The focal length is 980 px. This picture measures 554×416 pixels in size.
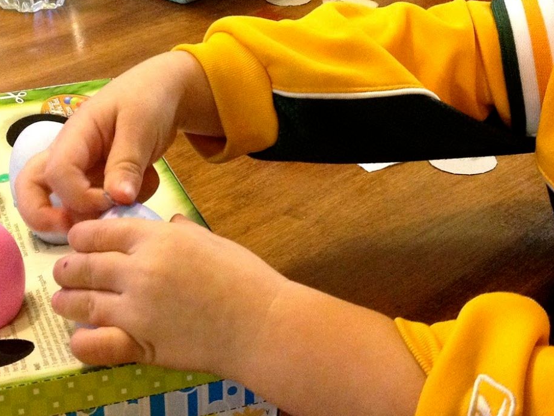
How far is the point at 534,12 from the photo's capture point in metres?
0.68

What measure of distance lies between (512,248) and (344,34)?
0.61 feet

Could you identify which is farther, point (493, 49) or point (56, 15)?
point (56, 15)

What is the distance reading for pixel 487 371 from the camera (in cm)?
43

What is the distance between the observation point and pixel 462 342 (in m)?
0.44

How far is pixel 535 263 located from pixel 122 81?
27 cm

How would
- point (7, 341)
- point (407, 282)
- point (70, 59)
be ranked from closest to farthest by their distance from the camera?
point (7, 341) → point (407, 282) → point (70, 59)

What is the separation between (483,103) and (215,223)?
0.23 meters

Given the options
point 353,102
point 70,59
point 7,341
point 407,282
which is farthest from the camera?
point 70,59

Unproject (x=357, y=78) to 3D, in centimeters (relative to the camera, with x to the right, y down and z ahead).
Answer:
(5, -9, 66)

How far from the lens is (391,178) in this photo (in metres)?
0.67

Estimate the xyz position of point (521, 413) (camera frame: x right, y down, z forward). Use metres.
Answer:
(0.10, 0.09, 0.43)

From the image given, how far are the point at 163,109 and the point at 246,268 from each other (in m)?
0.16

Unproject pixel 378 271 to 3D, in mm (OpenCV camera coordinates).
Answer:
(57, 35, 565)

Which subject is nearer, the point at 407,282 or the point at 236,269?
the point at 236,269

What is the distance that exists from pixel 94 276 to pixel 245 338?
0.26 ft

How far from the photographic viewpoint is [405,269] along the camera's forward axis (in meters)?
0.57

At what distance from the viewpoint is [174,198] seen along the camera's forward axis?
56 cm

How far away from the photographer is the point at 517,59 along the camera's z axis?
0.68 metres

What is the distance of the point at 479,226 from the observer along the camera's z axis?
617 mm

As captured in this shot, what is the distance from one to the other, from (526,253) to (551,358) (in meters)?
0.17

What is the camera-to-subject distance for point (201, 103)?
2.11ft

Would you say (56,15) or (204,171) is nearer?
(204,171)
